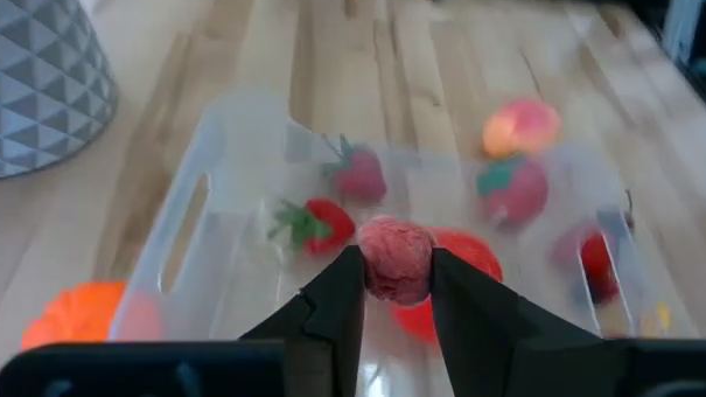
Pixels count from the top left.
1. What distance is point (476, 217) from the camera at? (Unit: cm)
I'd estimate 25.7 centimeters.
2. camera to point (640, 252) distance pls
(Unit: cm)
I'd estimate 25.7 centimeters.
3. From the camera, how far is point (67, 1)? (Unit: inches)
Point (67, 1) sits about 8.2 inches away.
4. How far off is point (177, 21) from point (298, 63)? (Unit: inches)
It's about 4.6 inches.
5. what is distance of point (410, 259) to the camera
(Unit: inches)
It's about 3.8 inches away.
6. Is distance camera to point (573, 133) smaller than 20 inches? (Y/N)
Y
